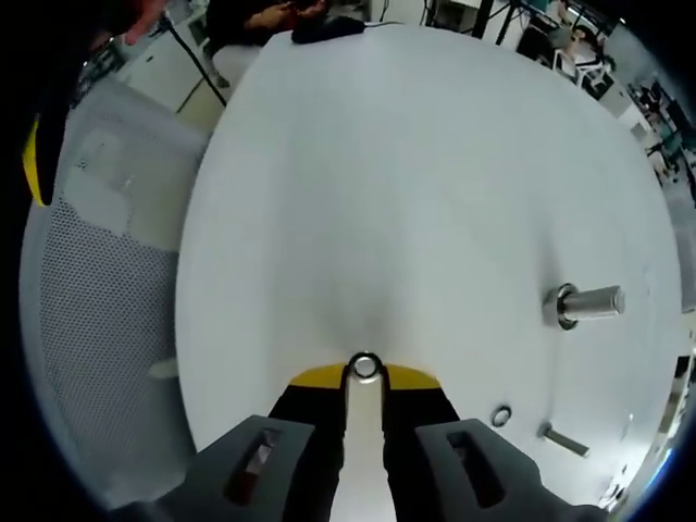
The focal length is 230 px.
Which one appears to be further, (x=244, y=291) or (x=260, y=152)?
(x=260, y=152)

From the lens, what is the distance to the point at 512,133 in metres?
0.16

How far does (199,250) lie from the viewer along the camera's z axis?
147mm

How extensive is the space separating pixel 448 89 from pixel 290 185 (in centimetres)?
19.0

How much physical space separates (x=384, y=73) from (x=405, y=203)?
6.50 inches

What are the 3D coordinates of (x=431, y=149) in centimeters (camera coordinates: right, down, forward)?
(5.8, -9.0, 15.6)

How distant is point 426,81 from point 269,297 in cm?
25.3

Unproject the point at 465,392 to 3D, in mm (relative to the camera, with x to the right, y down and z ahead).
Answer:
(71, 82, 121)

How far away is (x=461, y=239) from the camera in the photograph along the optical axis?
5.55 inches

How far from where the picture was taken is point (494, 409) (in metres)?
0.12

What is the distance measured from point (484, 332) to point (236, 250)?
175mm

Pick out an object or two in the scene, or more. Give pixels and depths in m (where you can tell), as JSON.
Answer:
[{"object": "large bolt", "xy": [582, 302]}, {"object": "loose washer", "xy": [500, 415], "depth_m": 0.115}, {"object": "small bolt", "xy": [563, 438]}, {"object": "white table", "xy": [381, 196], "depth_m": 0.148}]

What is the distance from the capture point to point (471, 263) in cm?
13.8

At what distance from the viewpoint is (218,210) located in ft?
0.50

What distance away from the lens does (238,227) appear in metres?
0.15

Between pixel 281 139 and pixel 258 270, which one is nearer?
pixel 258 270

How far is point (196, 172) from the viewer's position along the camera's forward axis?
174 mm
